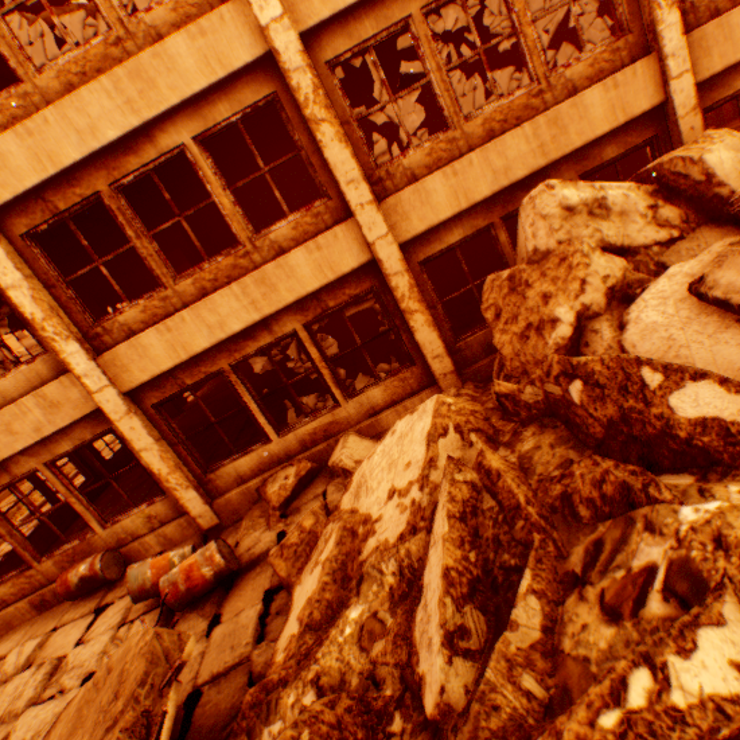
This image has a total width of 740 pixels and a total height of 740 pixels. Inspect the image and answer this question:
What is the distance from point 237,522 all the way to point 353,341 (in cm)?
753

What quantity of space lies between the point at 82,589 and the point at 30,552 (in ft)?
4.51

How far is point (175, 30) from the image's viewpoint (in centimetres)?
600

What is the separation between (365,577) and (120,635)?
455cm

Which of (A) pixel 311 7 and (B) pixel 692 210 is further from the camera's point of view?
(A) pixel 311 7

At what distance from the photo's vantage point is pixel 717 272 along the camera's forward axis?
12.5 feet

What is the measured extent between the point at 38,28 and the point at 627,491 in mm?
12076

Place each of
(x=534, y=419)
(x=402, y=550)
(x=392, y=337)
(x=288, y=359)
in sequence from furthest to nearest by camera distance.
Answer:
(x=288, y=359) → (x=392, y=337) → (x=534, y=419) → (x=402, y=550)

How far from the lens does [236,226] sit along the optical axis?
6.69 m

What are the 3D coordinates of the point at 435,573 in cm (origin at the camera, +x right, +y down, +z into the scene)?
(48, 149, 305)

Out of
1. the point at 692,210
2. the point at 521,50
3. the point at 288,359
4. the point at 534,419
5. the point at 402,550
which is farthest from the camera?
the point at 288,359

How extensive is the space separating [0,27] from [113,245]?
282 inches

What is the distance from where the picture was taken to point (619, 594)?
239 centimetres

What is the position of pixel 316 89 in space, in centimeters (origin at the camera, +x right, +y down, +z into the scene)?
(-71, -383, 610)

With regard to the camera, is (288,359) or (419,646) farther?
(288,359)

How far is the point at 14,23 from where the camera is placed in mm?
8950

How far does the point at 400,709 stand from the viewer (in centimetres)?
291

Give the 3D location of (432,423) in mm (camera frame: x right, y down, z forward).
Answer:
(661, 562, 4436)

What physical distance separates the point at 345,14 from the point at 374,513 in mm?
6517

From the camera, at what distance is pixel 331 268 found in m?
6.82

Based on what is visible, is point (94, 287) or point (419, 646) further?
point (94, 287)

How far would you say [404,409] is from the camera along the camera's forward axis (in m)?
7.56

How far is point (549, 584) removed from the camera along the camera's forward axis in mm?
2754
